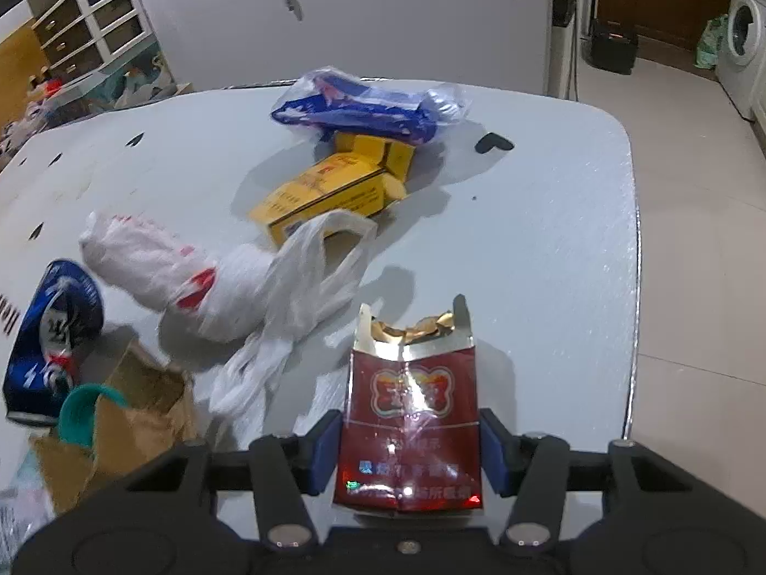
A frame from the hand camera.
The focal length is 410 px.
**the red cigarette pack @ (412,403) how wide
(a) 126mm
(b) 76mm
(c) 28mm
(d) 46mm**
(d) 46mm

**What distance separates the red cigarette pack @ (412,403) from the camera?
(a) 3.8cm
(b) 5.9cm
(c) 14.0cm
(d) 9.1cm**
(c) 14.0cm

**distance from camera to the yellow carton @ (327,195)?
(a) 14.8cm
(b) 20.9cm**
(b) 20.9cm

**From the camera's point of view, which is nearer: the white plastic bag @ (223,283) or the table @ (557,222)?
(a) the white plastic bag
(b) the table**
(a) the white plastic bag

